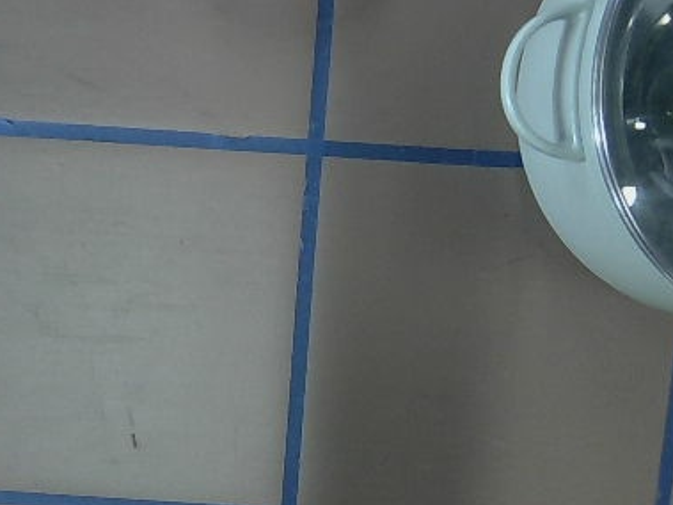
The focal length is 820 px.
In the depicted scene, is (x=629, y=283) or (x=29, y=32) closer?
(x=629, y=283)

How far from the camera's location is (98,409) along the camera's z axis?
1.684 ft

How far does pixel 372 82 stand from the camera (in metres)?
0.501

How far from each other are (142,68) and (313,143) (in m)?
0.113

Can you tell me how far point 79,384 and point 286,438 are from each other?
0.136 m

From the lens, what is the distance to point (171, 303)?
508mm

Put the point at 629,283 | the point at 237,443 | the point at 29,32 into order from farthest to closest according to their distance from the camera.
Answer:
the point at 237,443 → the point at 29,32 → the point at 629,283

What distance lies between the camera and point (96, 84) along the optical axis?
48.9 cm

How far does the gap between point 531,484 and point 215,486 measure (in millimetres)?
202

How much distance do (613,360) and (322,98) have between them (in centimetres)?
24.5

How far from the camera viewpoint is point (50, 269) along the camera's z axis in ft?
1.643

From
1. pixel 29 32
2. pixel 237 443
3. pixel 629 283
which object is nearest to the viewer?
pixel 629 283

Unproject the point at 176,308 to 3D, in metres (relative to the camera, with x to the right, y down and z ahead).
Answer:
(-0.100, 0.035, 0.509)

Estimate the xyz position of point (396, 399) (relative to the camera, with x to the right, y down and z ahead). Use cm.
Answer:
(3.8, 9.3, 52.5)

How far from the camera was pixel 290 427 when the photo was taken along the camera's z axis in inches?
20.59

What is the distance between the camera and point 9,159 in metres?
0.491

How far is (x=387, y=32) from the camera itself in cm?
49.8

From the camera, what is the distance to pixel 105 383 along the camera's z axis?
512 millimetres

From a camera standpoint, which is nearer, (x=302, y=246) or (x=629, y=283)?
(x=629, y=283)

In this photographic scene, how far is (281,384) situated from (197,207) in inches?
4.88

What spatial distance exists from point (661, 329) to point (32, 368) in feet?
1.299

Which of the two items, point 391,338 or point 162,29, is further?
point 391,338

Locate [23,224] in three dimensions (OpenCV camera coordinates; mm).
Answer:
(-194, -17, 496)
